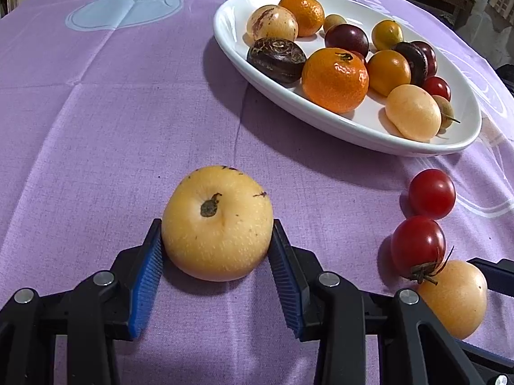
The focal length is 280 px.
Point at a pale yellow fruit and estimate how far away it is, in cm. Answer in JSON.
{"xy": [217, 222], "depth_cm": 9.9}
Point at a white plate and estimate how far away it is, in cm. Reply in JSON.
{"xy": [357, 126], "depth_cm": 12.8}
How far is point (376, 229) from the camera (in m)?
0.132
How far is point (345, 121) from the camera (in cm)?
13.0
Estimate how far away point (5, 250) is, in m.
0.112
